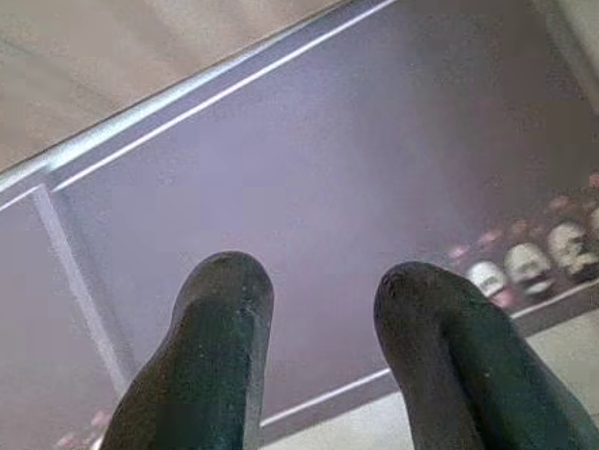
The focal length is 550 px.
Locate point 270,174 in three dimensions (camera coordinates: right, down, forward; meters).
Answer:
(-0.038, -0.065, 0.712)

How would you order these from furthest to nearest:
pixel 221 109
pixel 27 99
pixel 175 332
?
pixel 221 109 → pixel 27 99 → pixel 175 332

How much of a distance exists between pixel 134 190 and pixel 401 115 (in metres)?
0.36

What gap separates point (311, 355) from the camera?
68.4cm

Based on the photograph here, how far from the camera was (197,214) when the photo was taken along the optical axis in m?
0.73

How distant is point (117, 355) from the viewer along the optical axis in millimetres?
737

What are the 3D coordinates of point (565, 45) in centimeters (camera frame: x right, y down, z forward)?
(30.8, -20.7, 65.0)

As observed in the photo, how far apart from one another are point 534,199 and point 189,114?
447 mm

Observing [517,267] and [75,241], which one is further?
[75,241]

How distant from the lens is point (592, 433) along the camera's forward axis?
0.06 metres

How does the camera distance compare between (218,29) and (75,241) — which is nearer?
(218,29)

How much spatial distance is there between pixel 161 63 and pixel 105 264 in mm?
282

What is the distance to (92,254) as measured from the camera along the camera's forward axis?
0.76 metres

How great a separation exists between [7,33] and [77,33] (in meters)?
0.07

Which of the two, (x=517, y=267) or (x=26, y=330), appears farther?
(x=26, y=330)

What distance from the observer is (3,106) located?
62.1 centimetres

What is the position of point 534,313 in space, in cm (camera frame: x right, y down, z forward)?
(27.0, 10.2, 63.2)

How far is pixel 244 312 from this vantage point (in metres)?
0.07

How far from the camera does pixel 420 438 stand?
7.9 centimetres

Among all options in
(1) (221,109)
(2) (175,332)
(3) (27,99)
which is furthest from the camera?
(1) (221,109)

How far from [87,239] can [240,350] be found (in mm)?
750

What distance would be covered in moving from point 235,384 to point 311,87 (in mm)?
676

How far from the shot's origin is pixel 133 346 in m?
0.73
